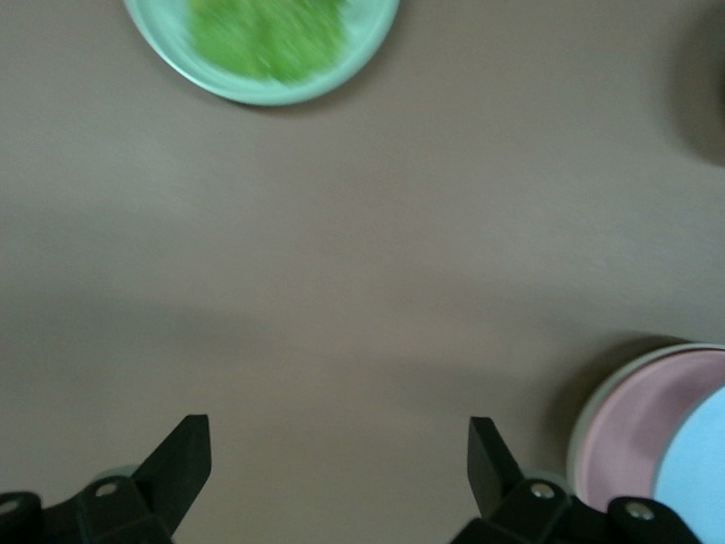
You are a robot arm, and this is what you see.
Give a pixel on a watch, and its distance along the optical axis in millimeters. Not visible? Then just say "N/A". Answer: N/A
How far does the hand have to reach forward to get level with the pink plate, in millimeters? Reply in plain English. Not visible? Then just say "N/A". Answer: 170 millimetres in the pointing direction.
